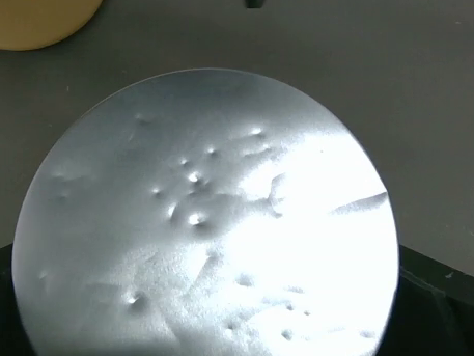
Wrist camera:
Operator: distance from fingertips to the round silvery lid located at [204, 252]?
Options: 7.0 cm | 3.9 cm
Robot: 7.0 cm
